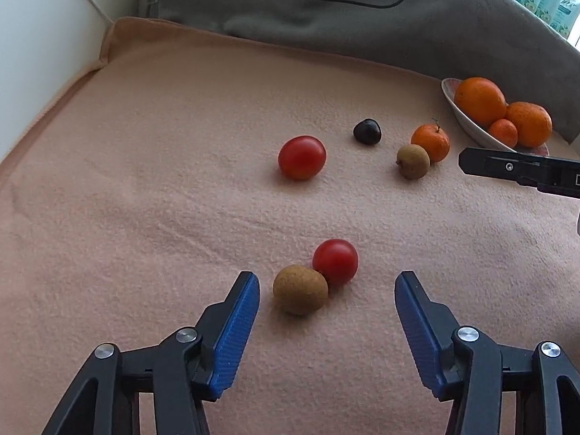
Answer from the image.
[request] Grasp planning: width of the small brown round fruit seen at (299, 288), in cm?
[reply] Probably around 2.6 cm.
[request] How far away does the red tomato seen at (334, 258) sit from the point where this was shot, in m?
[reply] It's about 0.147 m away.
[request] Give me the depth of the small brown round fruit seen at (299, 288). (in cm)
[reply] Somewhere near 12.8 cm.
